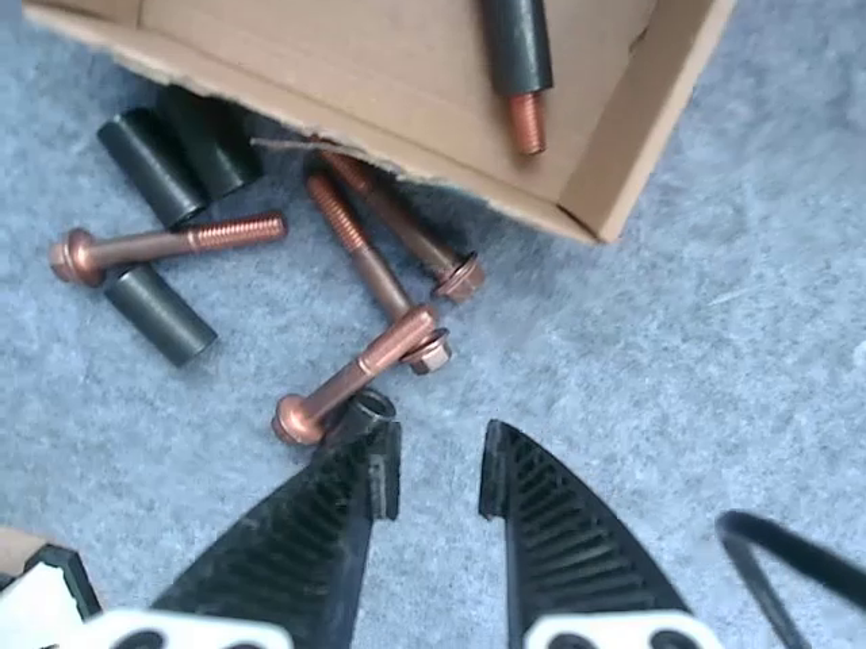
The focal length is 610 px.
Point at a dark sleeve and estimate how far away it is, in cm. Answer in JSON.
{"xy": [516, 53], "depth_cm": 17.5}
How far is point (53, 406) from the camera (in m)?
0.23
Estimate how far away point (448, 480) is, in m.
0.23
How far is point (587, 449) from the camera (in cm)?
23.0
